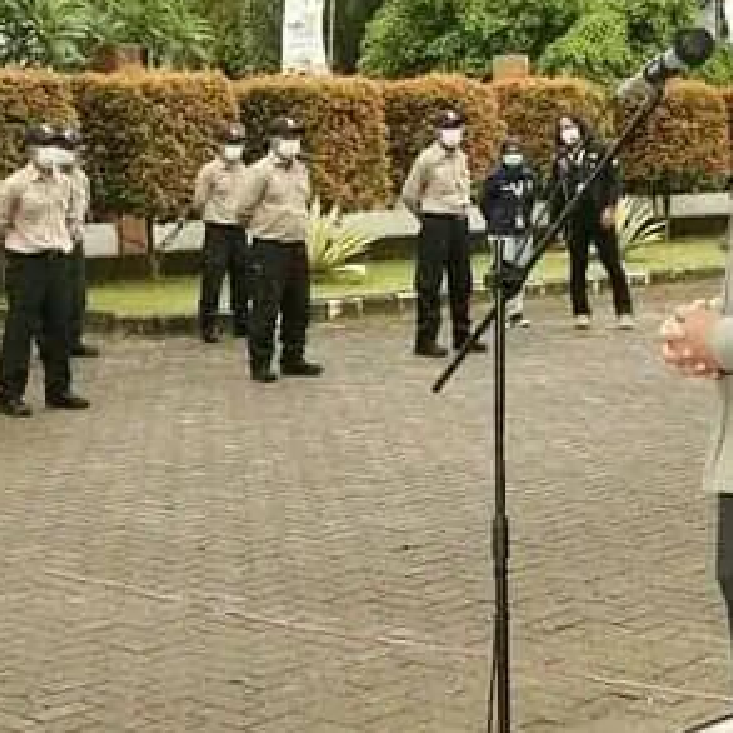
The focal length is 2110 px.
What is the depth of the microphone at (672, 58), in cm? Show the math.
Edges: (631, 101), (709, 29)
Physical size across the line of sight ≈ 20.4 cm
Size in the image = √((709 − 631)² + (101 − 29)²) = 106 px
Distance from the camera = focal length × physical size ÷ size in the image = 2110 × 20.4 ÷ 106 = 406.1 cm
